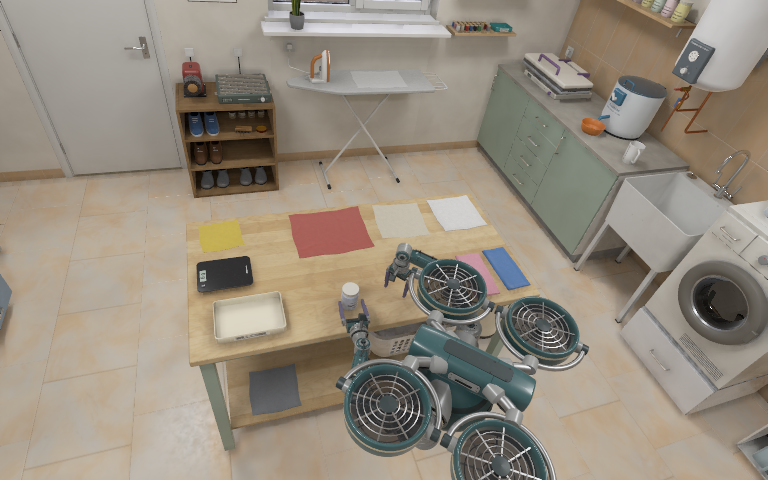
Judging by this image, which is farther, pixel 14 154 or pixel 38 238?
pixel 14 154

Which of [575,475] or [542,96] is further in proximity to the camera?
[542,96]

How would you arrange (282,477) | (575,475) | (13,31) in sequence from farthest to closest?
(13,31) → (575,475) → (282,477)

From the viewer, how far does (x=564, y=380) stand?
9.075ft

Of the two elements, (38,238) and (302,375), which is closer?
(302,375)

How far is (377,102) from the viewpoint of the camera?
3920mm

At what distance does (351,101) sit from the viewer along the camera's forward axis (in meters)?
3.836

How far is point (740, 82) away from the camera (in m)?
2.581

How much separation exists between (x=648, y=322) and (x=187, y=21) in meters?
3.613

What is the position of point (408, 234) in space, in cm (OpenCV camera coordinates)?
(12.2, -2.7, 223.6)

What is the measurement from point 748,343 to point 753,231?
1.902ft

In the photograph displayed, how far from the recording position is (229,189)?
3.640 metres

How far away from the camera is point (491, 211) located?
3.894 metres

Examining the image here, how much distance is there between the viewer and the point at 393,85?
3.430 m

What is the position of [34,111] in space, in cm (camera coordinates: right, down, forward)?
(-243.9, -89.7, 313.7)

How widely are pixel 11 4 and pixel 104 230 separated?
1457 millimetres

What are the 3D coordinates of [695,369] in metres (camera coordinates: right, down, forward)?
(1.797, 0.747, 2.593)

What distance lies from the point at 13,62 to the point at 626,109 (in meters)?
4.089

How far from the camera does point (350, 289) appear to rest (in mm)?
1806

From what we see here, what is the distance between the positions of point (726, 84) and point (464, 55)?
6.365 feet

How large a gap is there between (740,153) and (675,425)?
1632 mm

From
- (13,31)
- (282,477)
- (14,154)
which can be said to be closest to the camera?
(282,477)

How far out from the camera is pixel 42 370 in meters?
2.408
